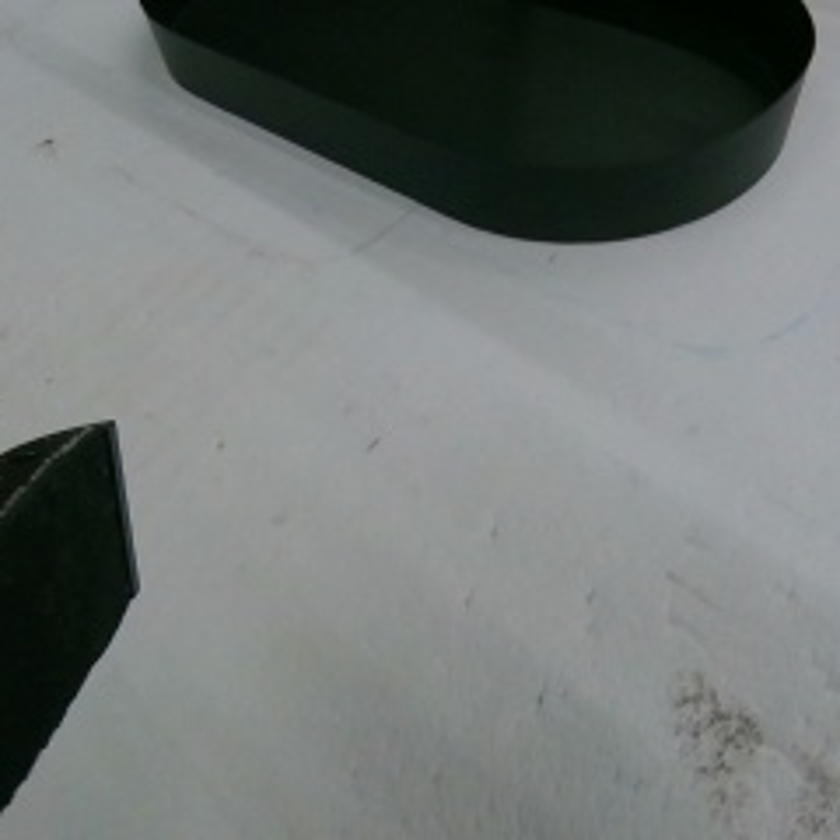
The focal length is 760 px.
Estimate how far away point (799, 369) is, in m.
0.208
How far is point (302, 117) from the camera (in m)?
0.284
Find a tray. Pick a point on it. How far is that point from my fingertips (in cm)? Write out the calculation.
Where the fingertips would meet: at (469, 463), depth ≈ 11.2 cm
Tray: at (572, 120), depth ≈ 28.5 cm
Ahead = object depth - fingertip depth = 28.5 - 11.2 = 17.3 cm
Right of the fingertips ≈ 5.3 cm
Down from the fingertips ≈ -11.9 cm
Distance = √(ahead² + right² + down²) = √(17.3² + 5.3² + (-11.9)²) = 21.7 cm
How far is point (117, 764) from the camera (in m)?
0.169
